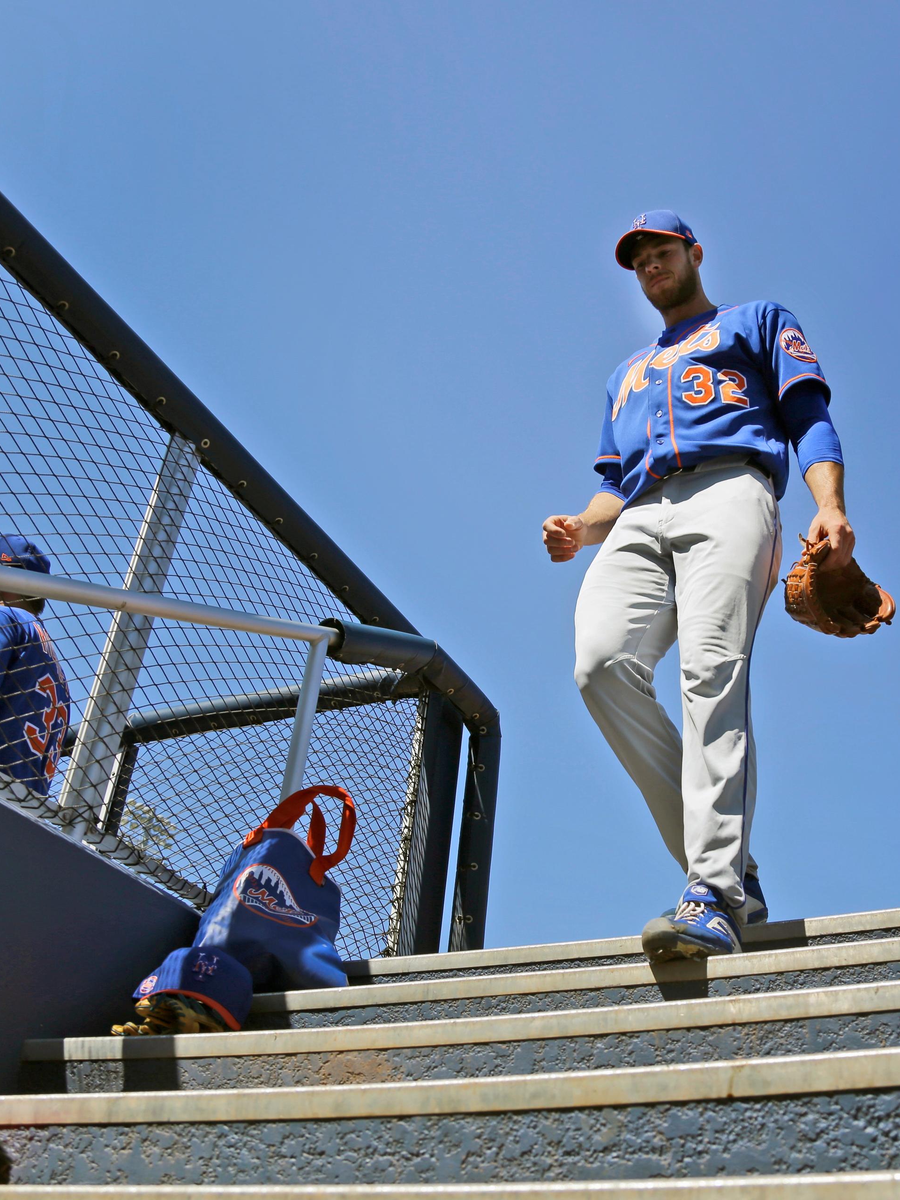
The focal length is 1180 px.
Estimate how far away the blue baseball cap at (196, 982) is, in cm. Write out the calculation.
Opposite edges: (141, 981), (249, 1013)
True span ≈ 22.9 cm
Apparent span = sqrt((249 - 141)^2 + (1013 - 981)^2) = 113 px
Distance = focal length * true span / apparent span = 1180 * 22.9 / 113 = 239.1 cm
